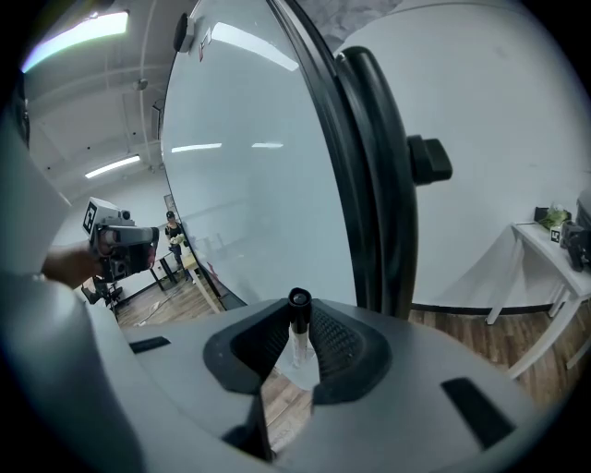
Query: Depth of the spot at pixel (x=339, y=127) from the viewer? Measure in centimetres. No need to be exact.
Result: 6
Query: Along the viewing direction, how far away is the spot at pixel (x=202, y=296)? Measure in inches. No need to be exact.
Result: 78
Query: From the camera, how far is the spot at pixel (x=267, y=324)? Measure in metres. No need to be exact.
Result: 0.08
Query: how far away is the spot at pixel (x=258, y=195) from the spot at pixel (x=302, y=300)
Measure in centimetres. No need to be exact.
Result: 11
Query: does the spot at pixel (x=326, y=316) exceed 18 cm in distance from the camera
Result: no
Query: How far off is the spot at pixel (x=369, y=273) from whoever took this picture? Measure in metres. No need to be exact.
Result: 0.08
